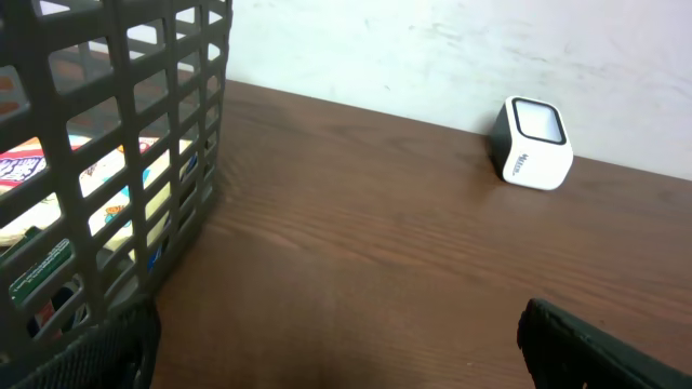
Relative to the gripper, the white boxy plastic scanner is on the right.
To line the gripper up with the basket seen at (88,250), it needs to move 109 mm left.
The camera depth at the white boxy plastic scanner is 453 mm.
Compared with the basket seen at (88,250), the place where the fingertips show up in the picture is lower.
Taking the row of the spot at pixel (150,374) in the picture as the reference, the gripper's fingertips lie above it.
